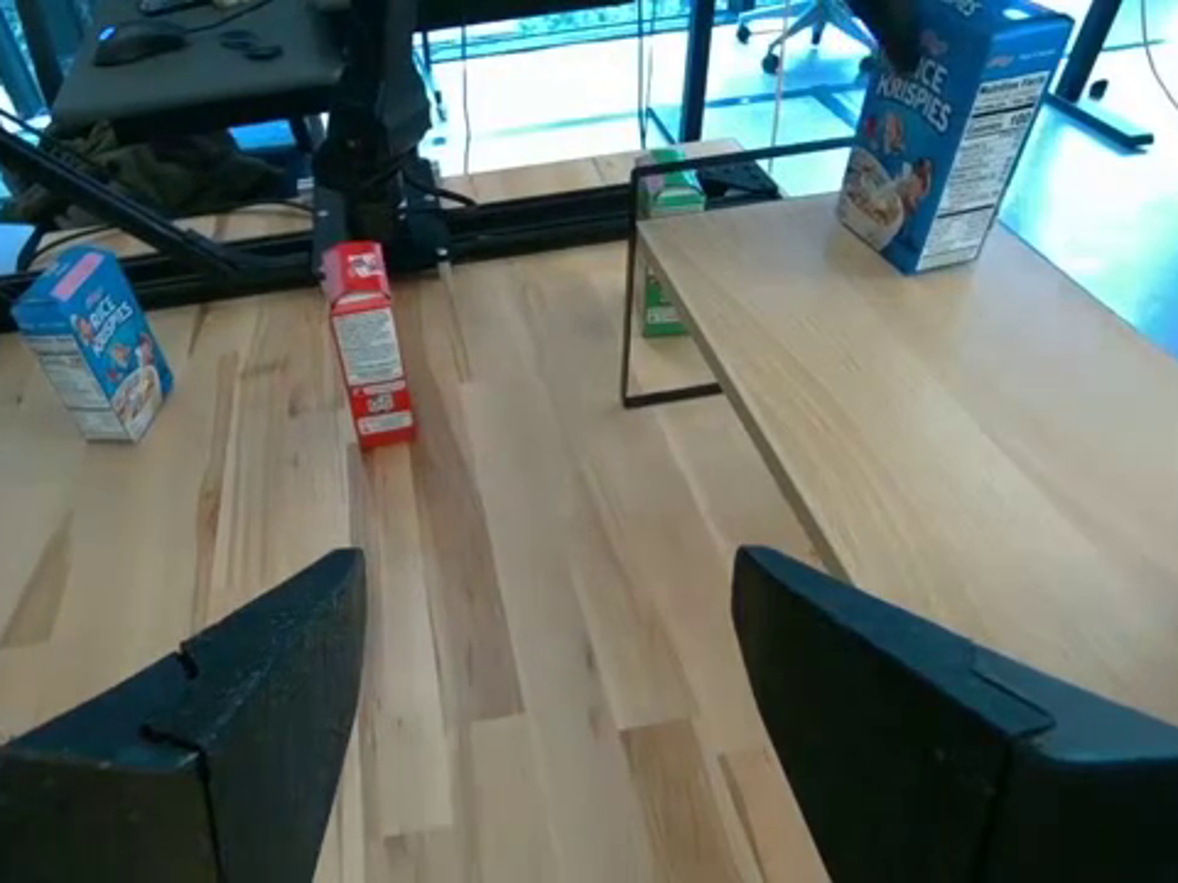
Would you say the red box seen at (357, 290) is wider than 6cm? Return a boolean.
false
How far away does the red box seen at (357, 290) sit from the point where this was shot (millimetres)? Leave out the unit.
495
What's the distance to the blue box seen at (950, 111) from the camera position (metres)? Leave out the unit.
0.368
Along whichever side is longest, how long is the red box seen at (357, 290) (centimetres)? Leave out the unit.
13.9
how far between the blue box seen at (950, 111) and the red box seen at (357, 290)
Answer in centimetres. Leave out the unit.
32.9
